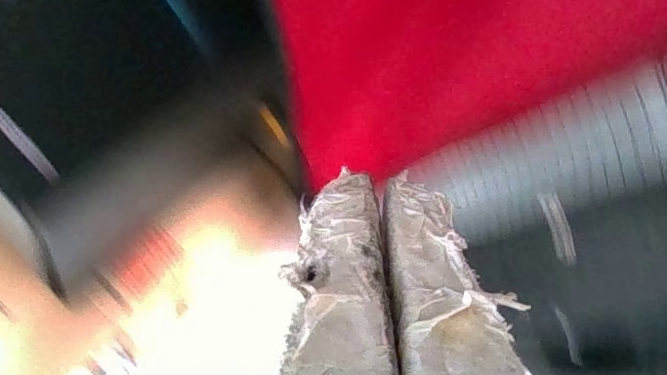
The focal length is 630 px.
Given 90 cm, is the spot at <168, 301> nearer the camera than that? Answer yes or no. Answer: Yes
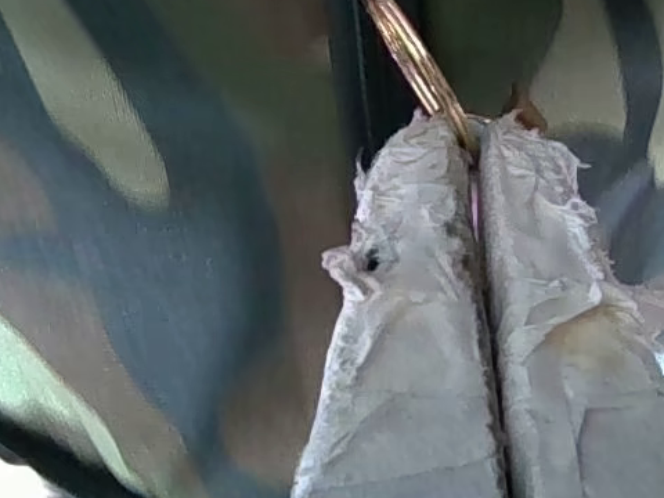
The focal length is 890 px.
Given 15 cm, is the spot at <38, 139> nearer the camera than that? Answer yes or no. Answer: No
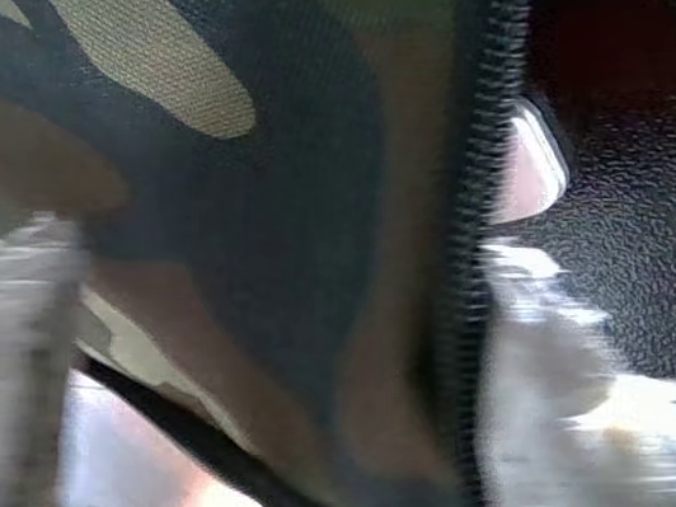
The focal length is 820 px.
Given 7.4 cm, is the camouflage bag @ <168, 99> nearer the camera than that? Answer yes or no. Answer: No
